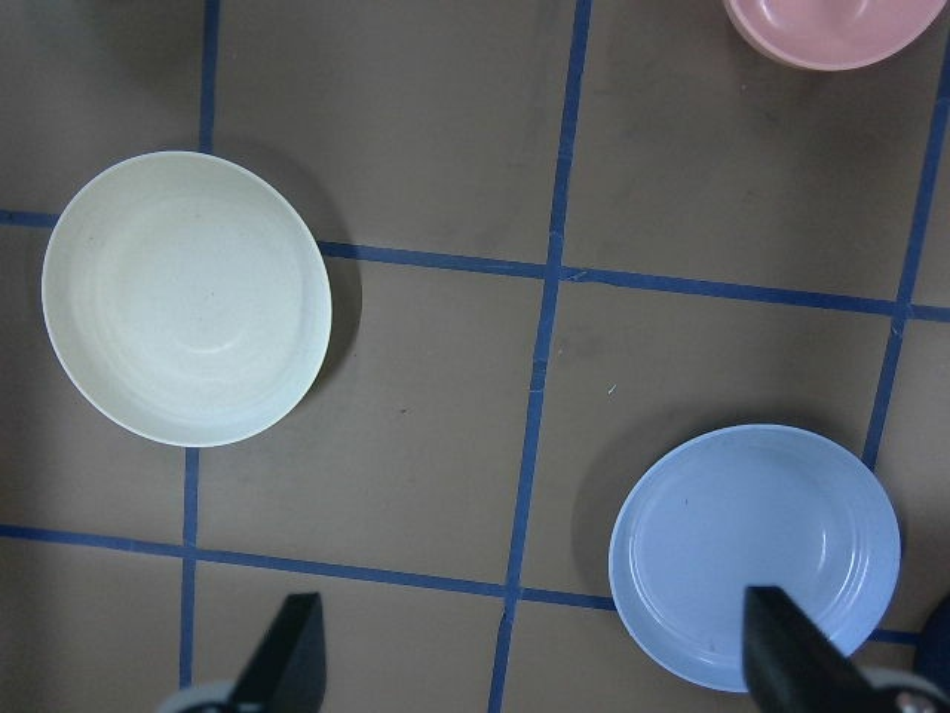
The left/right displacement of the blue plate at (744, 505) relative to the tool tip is 18 cm to the right.
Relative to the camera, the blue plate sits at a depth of 50 cm.
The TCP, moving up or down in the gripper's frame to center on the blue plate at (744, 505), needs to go 9 cm down.
